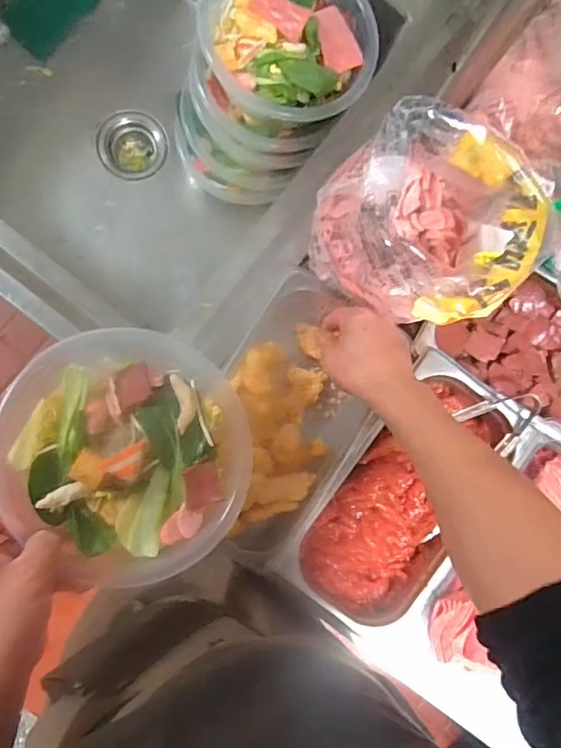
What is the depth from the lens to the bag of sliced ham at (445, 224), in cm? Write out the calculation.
Edge pixels: (495, 131), (365, 304)
Actual size across the line of sight: about 21.8 cm
Size in pixels = sqrt((495 - 365)^2 + (304 - 131)^2) = 216 px
Focal length: about 540 px
Distance from the camera = focal length * actual size / size in pixels = 540 * 21.8 / 216 = 54.5 cm
